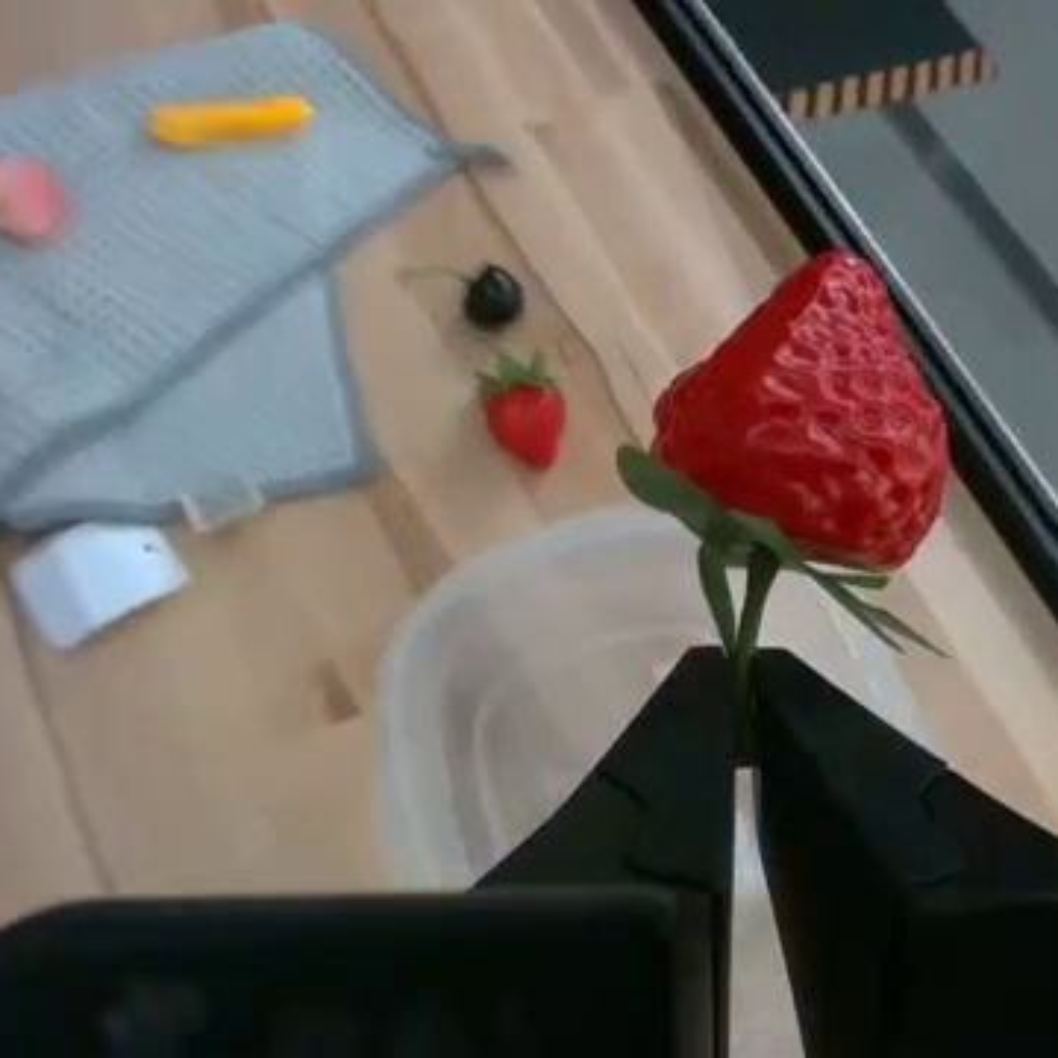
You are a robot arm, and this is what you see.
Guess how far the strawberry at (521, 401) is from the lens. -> About 0.372 meters
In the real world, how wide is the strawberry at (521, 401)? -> About 0.031 meters
